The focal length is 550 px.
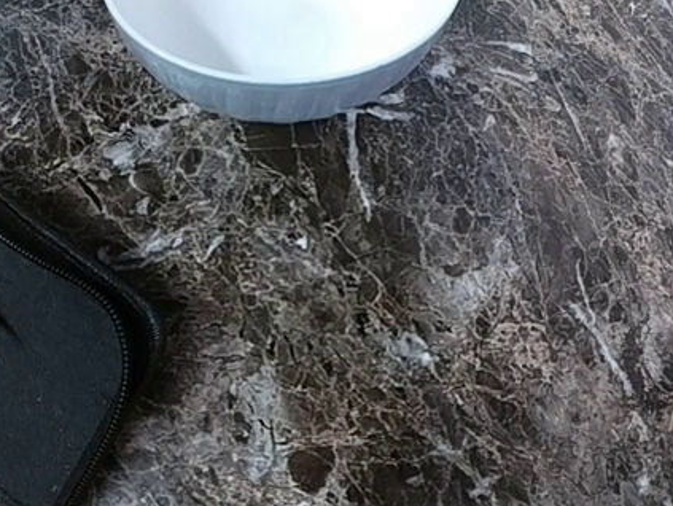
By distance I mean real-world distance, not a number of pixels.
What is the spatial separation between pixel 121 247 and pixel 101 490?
86 mm

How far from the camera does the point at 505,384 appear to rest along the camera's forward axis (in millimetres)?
193

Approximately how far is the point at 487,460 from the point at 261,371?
0.09m

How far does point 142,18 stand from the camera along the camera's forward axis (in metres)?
0.15

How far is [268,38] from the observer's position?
205 millimetres

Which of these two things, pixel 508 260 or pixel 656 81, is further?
pixel 656 81

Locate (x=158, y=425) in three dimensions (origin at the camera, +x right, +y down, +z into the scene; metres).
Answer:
(-0.061, 0.058, 0.171)

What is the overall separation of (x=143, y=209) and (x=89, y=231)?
0.072 feet

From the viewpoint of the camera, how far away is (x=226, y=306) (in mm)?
186

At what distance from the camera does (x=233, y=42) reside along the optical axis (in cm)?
20.1

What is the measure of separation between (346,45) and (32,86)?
13.1cm

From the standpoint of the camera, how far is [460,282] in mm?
201

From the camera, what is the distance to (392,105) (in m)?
0.22

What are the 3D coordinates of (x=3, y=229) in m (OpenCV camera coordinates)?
(-0.105, -0.008, 0.151)

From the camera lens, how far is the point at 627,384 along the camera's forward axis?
20.0cm

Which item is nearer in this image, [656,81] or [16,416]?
[16,416]

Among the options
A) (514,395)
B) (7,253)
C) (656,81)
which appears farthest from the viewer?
(656,81)

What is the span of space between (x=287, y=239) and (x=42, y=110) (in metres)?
0.12

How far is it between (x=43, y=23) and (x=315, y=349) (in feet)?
0.61

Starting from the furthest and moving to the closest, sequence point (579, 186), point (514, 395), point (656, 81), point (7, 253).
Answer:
point (656, 81) → point (579, 186) → point (514, 395) → point (7, 253)

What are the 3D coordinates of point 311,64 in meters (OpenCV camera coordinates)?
(-0.010, -0.073, 0.205)

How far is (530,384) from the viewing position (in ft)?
0.64
